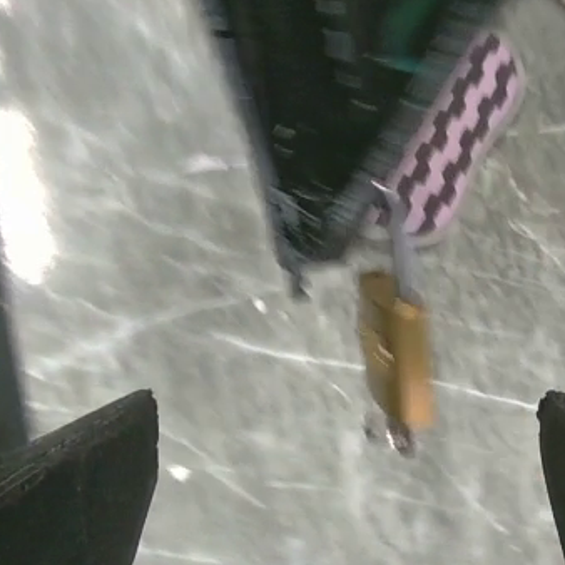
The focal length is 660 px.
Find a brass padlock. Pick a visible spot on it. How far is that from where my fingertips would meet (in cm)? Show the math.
Where the fingertips would meet: at (348, 409), depth ≈ 14.9 cm
Brass padlock: at (395, 335), depth ≈ 15.6 cm
Forward = object depth - fingertip depth = 15.6 - 14.9 = 0.7 cm
Right of the fingertips ≈ 1.1 cm
Down from the fingertips ≈ -1.7 cm
Straight-line distance = √(forward² + right² + down²) = √(0.7² + 1.1² + (-1.7)²) = 2.1 cm
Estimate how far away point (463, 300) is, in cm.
41.7
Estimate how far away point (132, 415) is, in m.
0.131
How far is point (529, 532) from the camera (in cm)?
42.8
